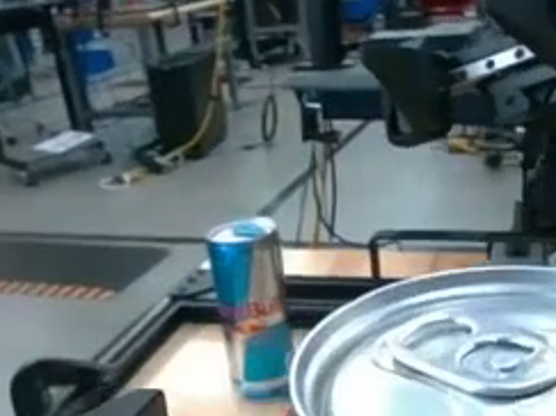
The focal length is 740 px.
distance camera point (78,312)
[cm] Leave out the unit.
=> 287.8
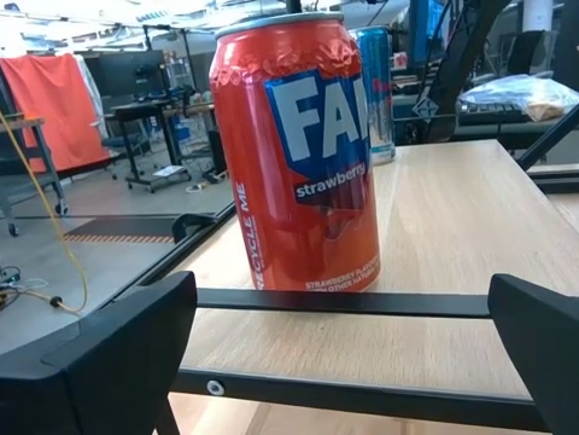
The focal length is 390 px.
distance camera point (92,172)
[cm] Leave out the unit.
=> 590.1
